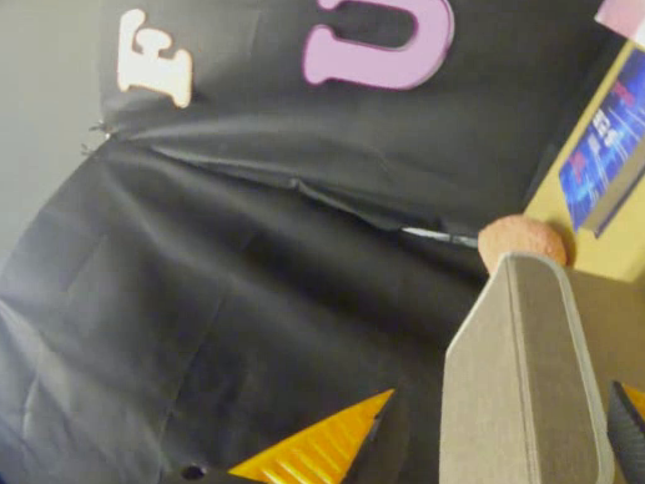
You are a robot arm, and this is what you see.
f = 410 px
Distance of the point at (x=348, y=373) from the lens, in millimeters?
751
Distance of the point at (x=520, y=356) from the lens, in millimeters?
245
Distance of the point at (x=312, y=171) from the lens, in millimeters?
1042
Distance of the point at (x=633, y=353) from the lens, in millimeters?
252
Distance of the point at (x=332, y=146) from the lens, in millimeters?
979
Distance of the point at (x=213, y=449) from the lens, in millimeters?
644
